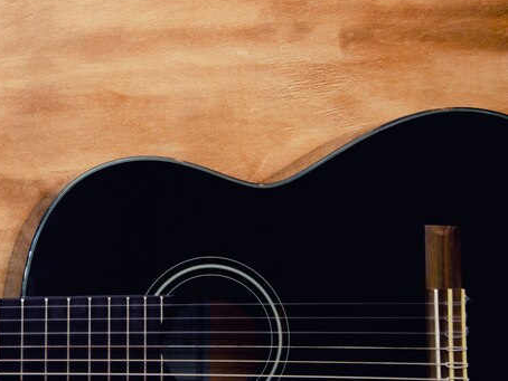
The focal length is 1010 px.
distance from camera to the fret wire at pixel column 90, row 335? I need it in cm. 77.1 cm
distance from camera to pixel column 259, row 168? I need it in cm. 84.3 cm
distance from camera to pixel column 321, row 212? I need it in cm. 77.0 cm
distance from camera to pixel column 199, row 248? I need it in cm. 77.5 cm
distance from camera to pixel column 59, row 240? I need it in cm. 78.8 cm
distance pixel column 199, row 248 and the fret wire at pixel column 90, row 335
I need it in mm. 107 mm
